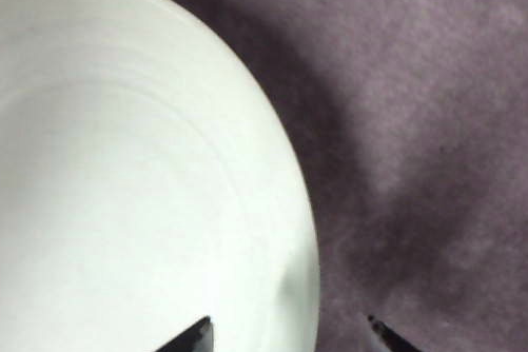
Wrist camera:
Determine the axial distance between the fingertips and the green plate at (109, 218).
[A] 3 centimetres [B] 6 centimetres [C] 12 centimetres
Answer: B
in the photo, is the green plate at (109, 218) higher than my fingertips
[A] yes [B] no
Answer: A
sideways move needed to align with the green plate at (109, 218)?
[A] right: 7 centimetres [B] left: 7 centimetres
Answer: B
